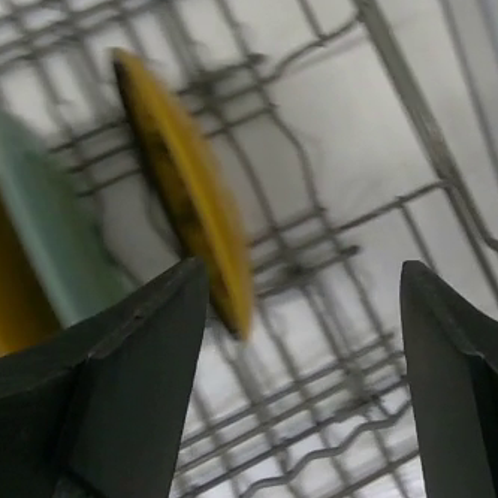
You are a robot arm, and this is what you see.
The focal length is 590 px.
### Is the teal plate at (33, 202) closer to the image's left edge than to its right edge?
Yes

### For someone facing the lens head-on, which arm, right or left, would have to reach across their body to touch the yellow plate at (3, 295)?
Left

